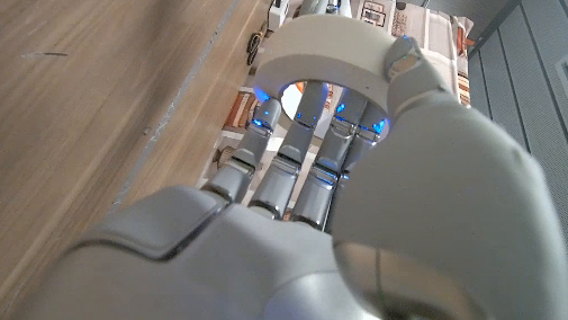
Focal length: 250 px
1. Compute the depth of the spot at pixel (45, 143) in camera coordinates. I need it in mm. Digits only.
268
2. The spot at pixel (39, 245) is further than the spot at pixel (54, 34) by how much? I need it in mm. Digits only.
43
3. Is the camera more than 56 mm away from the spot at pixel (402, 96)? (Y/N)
Y
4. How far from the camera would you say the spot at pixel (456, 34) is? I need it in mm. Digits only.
1048
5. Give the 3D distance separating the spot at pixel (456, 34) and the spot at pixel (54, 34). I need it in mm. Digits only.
1333
